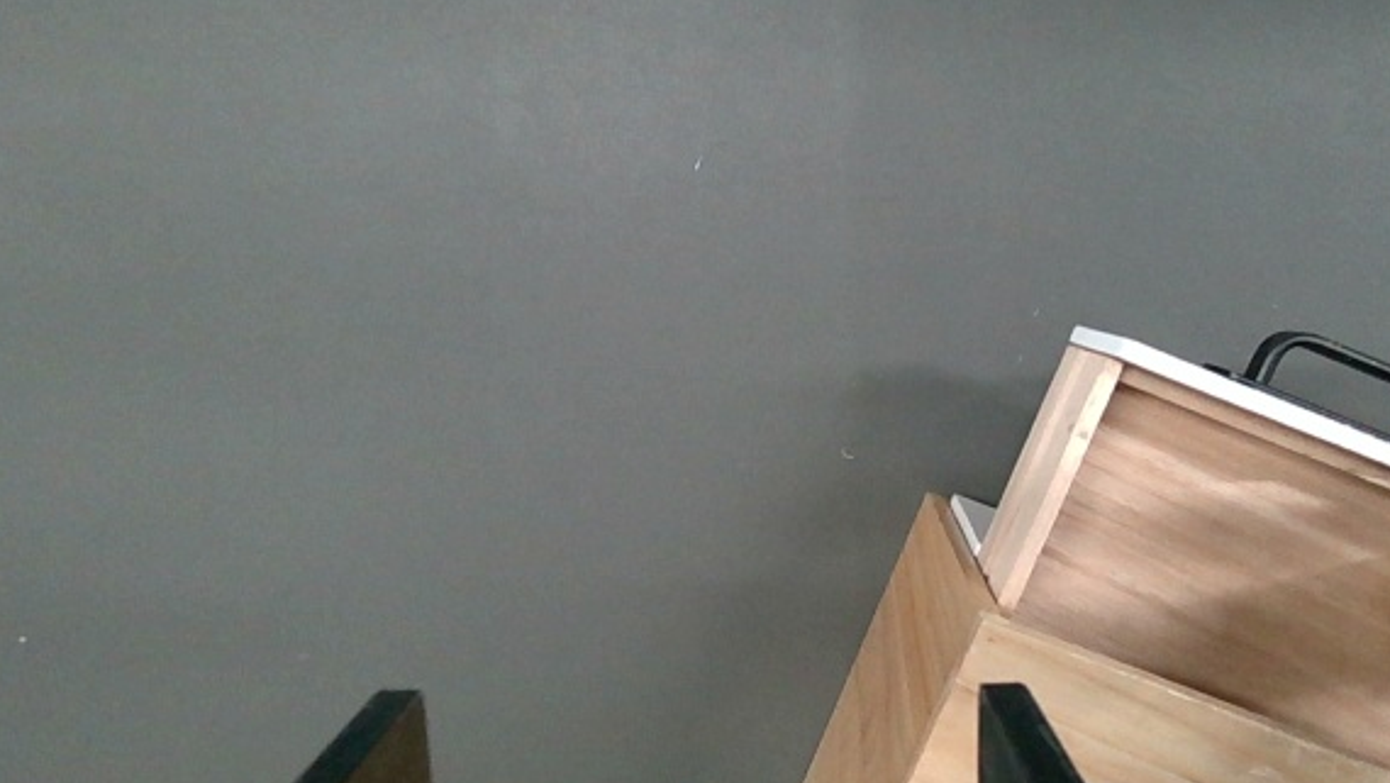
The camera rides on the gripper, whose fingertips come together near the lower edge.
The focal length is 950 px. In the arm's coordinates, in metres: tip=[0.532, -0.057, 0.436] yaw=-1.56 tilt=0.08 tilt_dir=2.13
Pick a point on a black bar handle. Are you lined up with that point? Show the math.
Black bar handle: at (1264, 362)
Spot straight below the gripper: (797, 398)
Offset right in the image ≈ 0.223 m
Offset up in the image ≈ 0.034 m
Image right, in the arm's axes = (cos(yaw), sin(yaw)) = (cos(-1.56), sin(-1.56)) = (0.011, -1.000)
Image up, in the arm's axes = (-sin(yaw), cos(yaw)) = (1.000, 0.011)
Move = offset right × image right + offset up × image up = 0.223 × (0.011, -1.000) + 0.034 × (1.000, 0.011) = (0.036, -0.223) m
New position = tip + move = (0.532, -0.057) + (0.036, -0.223) = (0.568, -0.280) m
Distance to move = √(0.036² + (-0.223)²) = 0.226 m
Lined up (within 0.02 m)? 0.226 ≥ 0.02, so no
